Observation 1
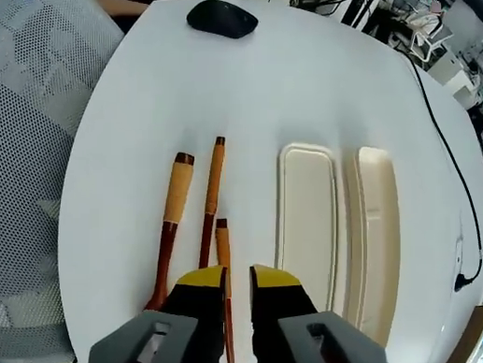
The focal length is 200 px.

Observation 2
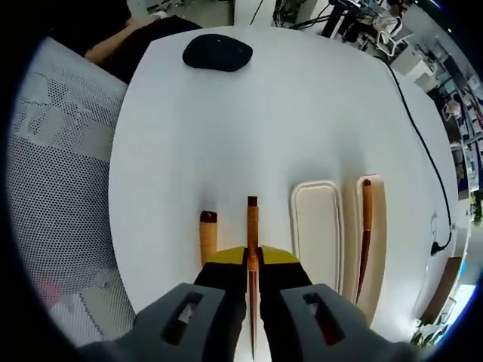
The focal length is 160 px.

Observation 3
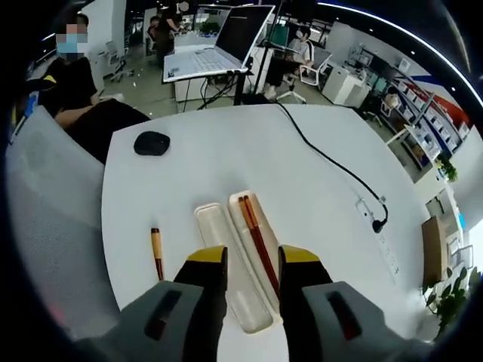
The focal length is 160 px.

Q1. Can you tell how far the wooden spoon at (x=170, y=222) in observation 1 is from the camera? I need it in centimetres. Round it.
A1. approx. 14 cm

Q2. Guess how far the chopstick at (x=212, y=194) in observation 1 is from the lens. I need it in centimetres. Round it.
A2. approx. 15 cm

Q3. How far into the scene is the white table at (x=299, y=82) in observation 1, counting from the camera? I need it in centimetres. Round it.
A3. approx. 20 cm

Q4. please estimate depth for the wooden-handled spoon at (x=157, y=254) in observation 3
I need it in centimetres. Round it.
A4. approx. 21 cm

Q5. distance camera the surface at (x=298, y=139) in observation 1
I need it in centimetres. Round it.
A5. approx. 17 cm

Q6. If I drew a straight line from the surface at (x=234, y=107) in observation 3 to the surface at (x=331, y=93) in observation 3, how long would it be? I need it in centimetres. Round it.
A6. approx. 323 cm

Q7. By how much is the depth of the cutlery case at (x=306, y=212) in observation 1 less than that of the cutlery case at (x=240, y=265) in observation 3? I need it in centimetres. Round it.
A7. 8 cm

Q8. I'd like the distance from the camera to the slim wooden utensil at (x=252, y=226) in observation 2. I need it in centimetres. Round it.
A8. approx. 12 cm

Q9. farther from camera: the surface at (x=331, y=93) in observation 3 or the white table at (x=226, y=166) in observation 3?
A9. the surface at (x=331, y=93) in observation 3

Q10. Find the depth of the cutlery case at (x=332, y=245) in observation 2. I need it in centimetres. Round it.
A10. approx. 14 cm

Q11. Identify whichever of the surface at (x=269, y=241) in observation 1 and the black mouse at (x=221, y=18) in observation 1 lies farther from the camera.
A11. the black mouse at (x=221, y=18) in observation 1

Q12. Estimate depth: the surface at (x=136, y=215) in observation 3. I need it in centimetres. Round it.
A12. approx. 24 cm

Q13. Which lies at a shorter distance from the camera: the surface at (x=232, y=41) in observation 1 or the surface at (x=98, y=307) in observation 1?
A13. the surface at (x=98, y=307) in observation 1

